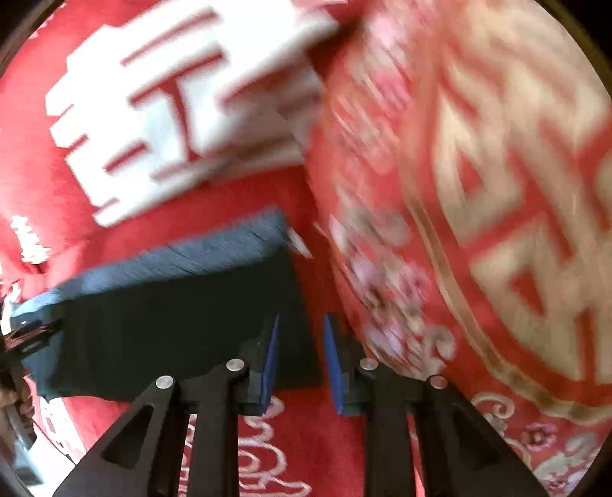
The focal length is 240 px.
How far is point (x=345, y=358) from where the picture was taken, in mm?
Roughly 81 millimetres.

Can you tell how far point (x=174, y=189) is from the camera, in mm?
Roughly 279 millimetres.

Point (x=278, y=433) or point (x=181, y=144), farther from camera?
Point (x=181, y=144).

Is it the case that point (x=139, y=226) is closer to the camera than point (x=143, y=153)? Return a boolean.
False

I want to know how far point (x=116, y=172) is from the camera. Answer in mm.
Roughly 227 millimetres.

